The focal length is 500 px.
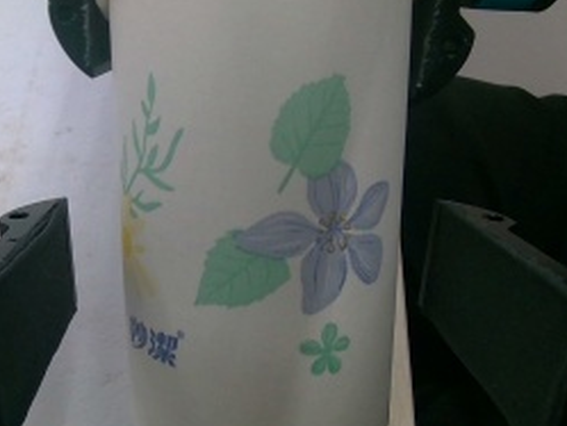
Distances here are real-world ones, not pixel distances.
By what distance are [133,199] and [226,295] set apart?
0.075 feet

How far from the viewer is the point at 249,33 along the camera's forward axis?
7.1cm

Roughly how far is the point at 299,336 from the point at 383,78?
0.043 m

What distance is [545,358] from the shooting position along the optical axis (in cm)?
7.3

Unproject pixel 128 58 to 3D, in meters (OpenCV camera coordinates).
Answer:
(-0.025, -0.025, 0.078)

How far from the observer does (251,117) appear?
7.3cm

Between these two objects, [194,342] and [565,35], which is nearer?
[194,342]

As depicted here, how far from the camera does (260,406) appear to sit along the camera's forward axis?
8.2 cm

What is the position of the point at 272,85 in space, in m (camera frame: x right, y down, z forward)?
(-0.002, -0.018, 0.073)

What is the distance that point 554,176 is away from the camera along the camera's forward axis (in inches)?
13.17

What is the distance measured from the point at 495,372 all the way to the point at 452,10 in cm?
7.2

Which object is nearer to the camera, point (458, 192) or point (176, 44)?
point (176, 44)

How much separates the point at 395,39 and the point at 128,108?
0.044 metres

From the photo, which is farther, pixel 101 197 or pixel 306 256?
pixel 101 197

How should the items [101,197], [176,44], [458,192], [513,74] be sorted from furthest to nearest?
[513,74] > [458,192] > [101,197] > [176,44]

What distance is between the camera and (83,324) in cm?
16.8

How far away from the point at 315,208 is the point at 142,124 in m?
0.031

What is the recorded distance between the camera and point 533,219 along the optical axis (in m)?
0.321

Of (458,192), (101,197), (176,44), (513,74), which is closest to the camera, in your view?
(176,44)

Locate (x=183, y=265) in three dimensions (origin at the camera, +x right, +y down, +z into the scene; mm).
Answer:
(-16, 8, 79)

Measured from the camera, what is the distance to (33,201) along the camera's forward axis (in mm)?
185

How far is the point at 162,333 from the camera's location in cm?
8.3

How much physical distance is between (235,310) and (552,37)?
1.116 meters
